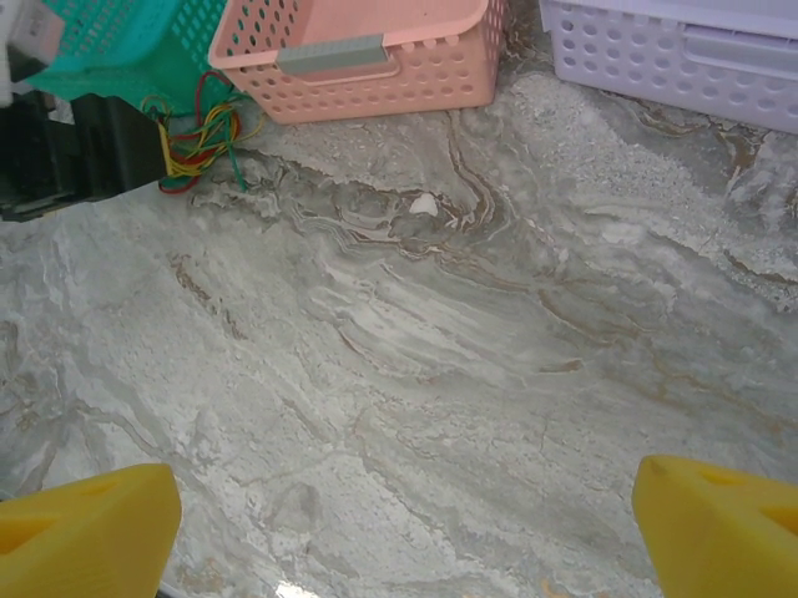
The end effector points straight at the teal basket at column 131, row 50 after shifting 20.7 centimeters to the left and 8.8 centimeters up.
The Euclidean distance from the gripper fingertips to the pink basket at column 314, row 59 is 30.8 centimeters.
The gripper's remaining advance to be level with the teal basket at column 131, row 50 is 35.0 centimeters.
